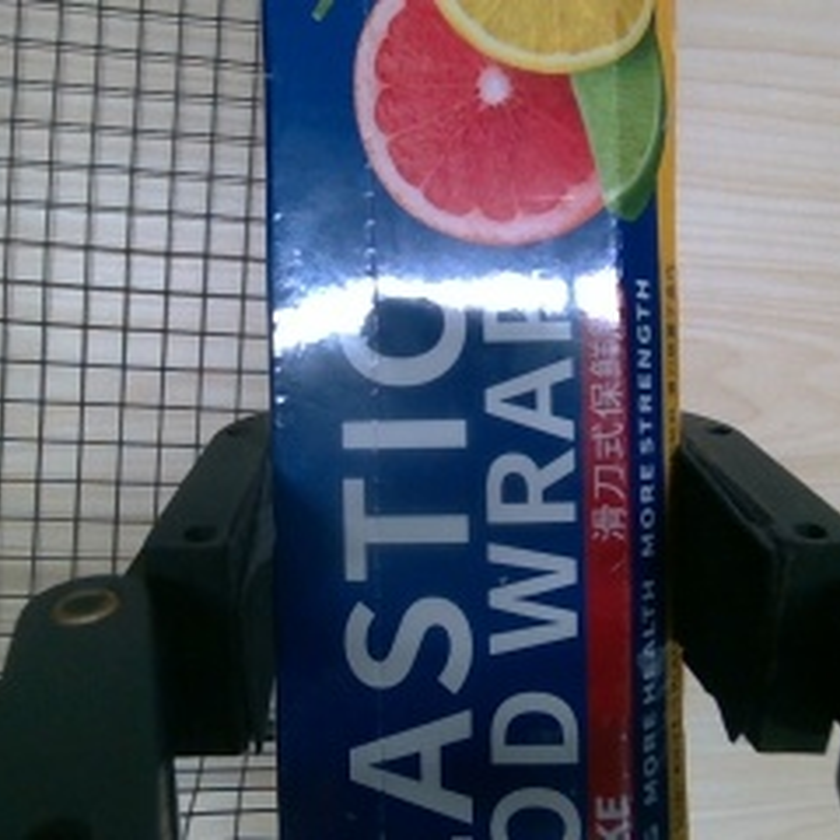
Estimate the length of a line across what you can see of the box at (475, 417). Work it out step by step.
True span ~ 4.5 cm
Opposite edges: (274, 421), (673, 415)
Span in the image = sqrt((673 - 274)**2 + (421 - 415)**2) = 399 px
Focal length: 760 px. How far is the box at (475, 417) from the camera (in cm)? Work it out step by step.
Distance = focal length * true span / span in the image = 760 * 4.5 / 399 = 8.6 cm
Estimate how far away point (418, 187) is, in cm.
8.4
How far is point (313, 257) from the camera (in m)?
0.085
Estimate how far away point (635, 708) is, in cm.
8.3
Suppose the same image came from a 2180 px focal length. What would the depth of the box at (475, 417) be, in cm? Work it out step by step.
Distance = focal length * true span / span in the image = 2180 * 4.5 / 399 = 24.6 cm
